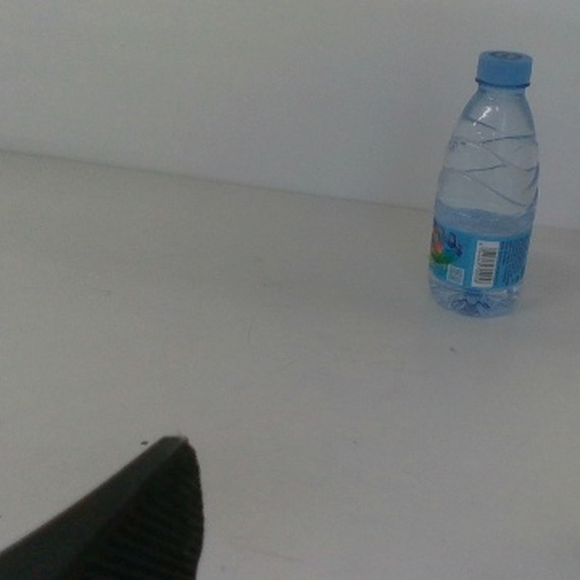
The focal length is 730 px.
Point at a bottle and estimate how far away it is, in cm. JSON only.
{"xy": [485, 202], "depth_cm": 45.5}
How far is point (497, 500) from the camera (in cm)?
34.7
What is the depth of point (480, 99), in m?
0.440
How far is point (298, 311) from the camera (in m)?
0.488
